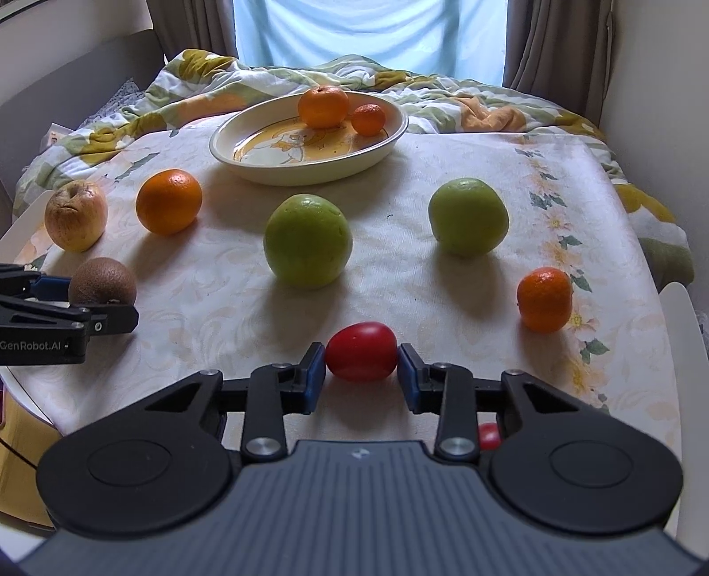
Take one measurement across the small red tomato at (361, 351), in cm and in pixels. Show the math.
Physical size ≈ 2.5 cm
Opposite edges: (361, 322), (361, 382)
Size in pixels = 382 - 322 = 60 px
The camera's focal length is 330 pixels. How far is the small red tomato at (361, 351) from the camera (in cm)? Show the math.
Distance from the camera = focal length · physical size / size in pixels = 330 · 2.5 / 60 = 13.8 cm
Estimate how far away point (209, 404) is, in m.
0.07
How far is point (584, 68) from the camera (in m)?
0.90
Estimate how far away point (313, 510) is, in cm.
4.1
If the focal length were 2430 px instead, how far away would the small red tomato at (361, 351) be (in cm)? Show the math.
Distance from the camera = focal length · physical size / size in pixels = 2430 · 2.5 / 60 = 101.2 cm
